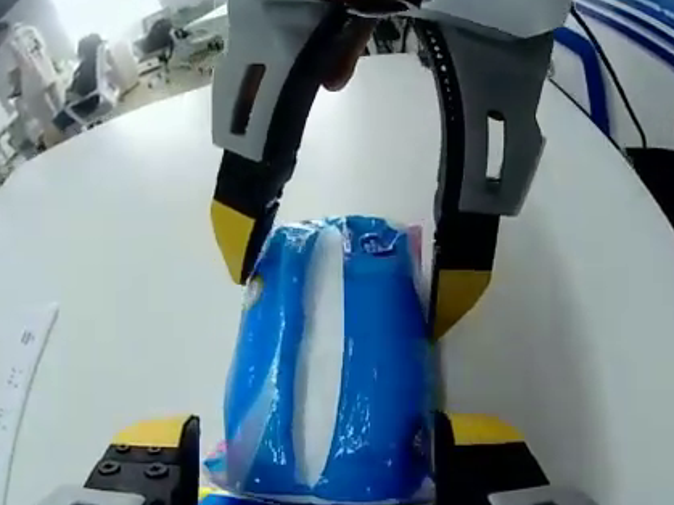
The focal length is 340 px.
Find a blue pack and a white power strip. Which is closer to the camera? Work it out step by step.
Blue pack: pixel (354, 340), depth ≈ 12.1 cm
White power strip: pixel (29, 332), depth ≈ 24.2 cm
Comparison: 12.1 < 24.2
Closer to the camera: blue pack
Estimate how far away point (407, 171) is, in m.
0.257
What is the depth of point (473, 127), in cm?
8.4
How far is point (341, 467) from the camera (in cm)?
9.6
